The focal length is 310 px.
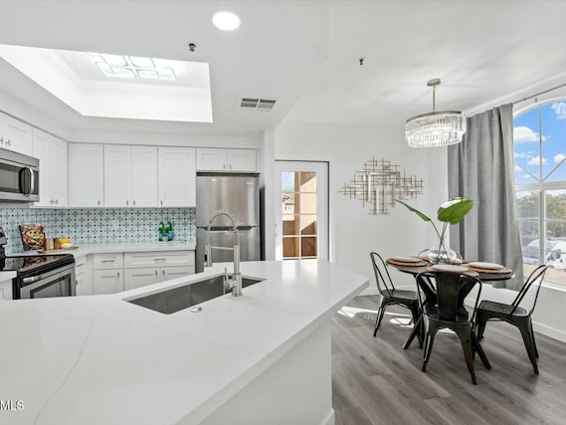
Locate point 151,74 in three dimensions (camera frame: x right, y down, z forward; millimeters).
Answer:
(-1355, -1424, 3156)

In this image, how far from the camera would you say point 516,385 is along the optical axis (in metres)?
2.38

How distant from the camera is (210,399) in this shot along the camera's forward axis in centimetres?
68

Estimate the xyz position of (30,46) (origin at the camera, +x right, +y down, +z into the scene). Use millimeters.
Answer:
(-1600, -1051, 1906)

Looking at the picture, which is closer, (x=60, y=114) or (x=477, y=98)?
(x=60, y=114)

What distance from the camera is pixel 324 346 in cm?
167

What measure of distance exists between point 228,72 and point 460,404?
2818 millimetres

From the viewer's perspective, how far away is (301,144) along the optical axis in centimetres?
470

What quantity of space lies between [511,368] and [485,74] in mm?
2702

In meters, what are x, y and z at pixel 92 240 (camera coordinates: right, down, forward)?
(-2.57, 0.38, 4.09)

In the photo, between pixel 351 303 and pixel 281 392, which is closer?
pixel 281 392

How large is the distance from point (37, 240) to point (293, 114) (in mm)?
3452

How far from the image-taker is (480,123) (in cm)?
406

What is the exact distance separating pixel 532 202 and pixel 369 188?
1.98m

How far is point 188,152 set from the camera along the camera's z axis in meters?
4.15

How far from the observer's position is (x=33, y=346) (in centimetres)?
91

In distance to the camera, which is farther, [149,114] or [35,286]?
[149,114]

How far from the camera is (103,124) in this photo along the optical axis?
142 inches

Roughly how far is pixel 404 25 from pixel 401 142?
9.84ft

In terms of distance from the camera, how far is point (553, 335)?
3.33m

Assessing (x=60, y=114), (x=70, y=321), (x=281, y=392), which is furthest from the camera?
(x=60, y=114)

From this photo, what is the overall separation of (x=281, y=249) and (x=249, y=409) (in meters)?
3.49

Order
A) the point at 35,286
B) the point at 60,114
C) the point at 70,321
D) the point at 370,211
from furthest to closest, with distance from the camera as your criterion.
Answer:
the point at 370,211
the point at 60,114
the point at 35,286
the point at 70,321
